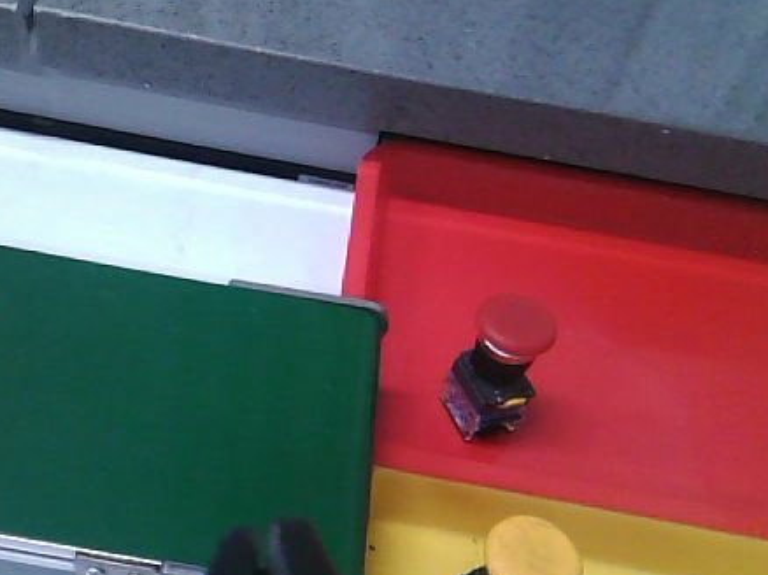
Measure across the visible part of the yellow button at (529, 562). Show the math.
Real span ≈ 3.6 cm
Endpoints: (486, 562), (581, 562)
Span in pixels = 581 - 486 = 95 px
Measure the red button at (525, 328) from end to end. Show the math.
Real span ≈ 3.6 cm
Endpoints: (477, 328), (554, 328)
Span in pixels = 554 - 477 = 77 px
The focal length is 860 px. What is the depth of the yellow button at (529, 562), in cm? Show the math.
Distance = focal length · real span / span in pixels = 860 · 3.6 / 95 = 32.6 cm
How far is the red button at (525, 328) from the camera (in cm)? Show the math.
Distance = focal length · real span / span in pixels = 860 · 3.6 / 77 = 40.2 cm
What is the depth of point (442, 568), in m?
0.413
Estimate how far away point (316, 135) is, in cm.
55.9
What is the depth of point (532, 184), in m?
0.554
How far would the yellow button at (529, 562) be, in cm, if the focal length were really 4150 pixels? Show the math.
Distance = focal length · real span / span in pixels = 4150 · 3.6 / 95 = 157.3 cm
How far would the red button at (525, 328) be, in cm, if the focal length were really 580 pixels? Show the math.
Distance = focal length · real span / span in pixels = 580 · 3.6 / 77 = 27.1 cm
